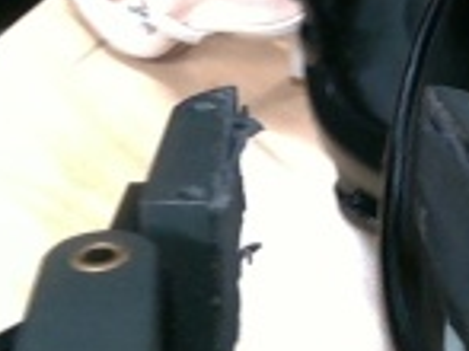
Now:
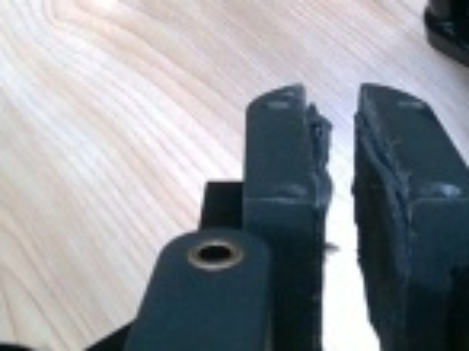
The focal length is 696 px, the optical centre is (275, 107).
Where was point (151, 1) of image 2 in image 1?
[70, 164]
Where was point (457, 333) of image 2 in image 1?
on the gripper
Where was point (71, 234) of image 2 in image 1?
out of view
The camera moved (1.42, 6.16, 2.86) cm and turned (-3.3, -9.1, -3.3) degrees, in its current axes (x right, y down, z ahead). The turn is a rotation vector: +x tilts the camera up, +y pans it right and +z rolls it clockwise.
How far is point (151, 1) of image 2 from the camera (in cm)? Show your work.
In image 1: (70, 164)
Lens distortion: small
With the camera's turn undone = (70, 164) rotated by (3.3, 9.1, 3.3) degrees = (184, 114)
Disparity in y = 114 - 1 = 113 px
Pixels from centre = 114 - 107 = 7 px
Depth = (focal length × move down - pixels from centre × move ahead) / disparity = (696 × 6.16 - 7 × 2.86) / 113 = (4287.36 - 20.02) / 113 = 4267.34 / 113 = 37.8 cm
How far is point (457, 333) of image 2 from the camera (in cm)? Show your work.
In image 1: it moves with the camera, so can't triangulate
Estimated depth ≈ 7.8 cm
